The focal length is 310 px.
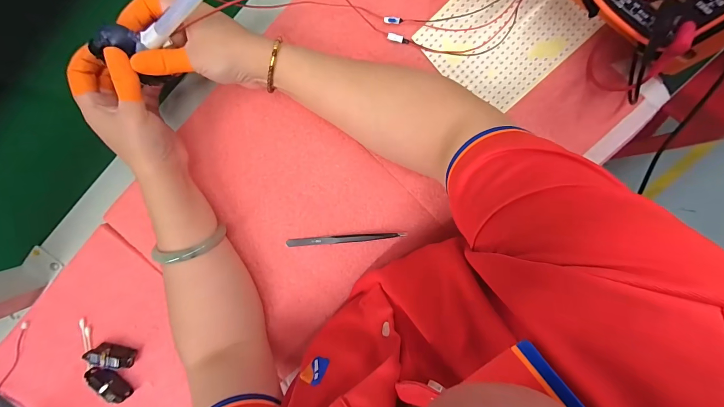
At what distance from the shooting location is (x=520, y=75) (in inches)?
12.64

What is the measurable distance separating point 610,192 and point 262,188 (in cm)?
30.6

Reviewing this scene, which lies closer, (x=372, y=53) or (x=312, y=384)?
(x=312, y=384)

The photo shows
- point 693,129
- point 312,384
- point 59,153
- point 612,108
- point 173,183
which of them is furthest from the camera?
point 693,129

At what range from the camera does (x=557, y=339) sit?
0.14m

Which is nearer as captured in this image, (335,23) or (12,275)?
(335,23)

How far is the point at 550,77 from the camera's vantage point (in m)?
0.32

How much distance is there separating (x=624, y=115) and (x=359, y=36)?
0.949ft

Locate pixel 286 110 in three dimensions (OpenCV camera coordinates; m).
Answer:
(-0.081, -0.101, 0.330)

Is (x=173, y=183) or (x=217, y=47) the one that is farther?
(x=173, y=183)

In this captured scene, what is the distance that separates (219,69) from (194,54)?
22 millimetres

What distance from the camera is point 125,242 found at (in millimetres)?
354

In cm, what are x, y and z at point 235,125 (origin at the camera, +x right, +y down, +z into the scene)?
(-13.8, -8.5, 33.4)

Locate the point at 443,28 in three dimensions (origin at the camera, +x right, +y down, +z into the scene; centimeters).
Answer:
(8.4, -18.2, 31.7)

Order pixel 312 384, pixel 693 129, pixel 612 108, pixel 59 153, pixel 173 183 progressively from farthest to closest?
pixel 693 129
pixel 59 153
pixel 612 108
pixel 173 183
pixel 312 384

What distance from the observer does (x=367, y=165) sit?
0.34 metres

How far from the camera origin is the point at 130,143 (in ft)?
0.87

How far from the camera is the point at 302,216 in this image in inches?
13.79

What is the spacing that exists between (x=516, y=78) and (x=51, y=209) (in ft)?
2.07

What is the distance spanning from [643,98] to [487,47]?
173mm

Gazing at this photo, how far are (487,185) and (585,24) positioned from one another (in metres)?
0.24

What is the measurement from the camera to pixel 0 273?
345 millimetres

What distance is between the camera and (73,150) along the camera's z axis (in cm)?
46.0
